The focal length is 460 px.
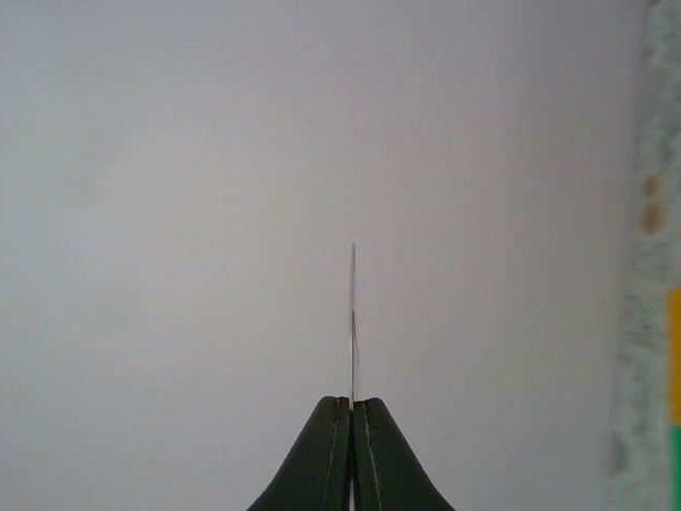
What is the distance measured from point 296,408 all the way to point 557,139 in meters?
0.479

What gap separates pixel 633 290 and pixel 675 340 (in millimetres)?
188

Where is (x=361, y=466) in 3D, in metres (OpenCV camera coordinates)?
(0.003, 0.032, 0.070)

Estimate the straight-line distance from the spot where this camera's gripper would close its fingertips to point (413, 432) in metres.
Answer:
0.540

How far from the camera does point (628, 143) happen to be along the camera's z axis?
58.9 cm

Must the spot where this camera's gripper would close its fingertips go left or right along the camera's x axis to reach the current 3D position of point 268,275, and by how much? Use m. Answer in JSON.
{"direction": "left", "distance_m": 0.093}

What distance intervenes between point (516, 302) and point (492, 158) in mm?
189

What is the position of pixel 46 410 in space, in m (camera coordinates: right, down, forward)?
(-0.365, 0.192, 0.571)

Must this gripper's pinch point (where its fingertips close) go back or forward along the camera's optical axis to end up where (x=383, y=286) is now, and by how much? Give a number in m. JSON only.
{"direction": "forward", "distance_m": 0.489}

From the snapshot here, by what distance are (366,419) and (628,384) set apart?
0.632m

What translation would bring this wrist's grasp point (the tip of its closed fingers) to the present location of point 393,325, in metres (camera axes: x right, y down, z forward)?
(0.064, 0.054, 0.491)

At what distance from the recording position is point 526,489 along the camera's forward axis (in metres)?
0.600

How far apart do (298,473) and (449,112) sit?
58.0 cm

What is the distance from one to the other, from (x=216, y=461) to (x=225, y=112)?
0.438 metres

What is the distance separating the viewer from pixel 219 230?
1.886ft

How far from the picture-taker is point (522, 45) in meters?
0.583

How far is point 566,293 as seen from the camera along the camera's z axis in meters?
0.594

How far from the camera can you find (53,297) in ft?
1.863

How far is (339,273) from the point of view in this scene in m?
0.581

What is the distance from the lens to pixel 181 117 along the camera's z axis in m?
0.570

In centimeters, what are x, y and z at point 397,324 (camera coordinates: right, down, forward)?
(7.3, 8.7, 58.6)

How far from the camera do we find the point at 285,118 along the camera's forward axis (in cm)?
57.5
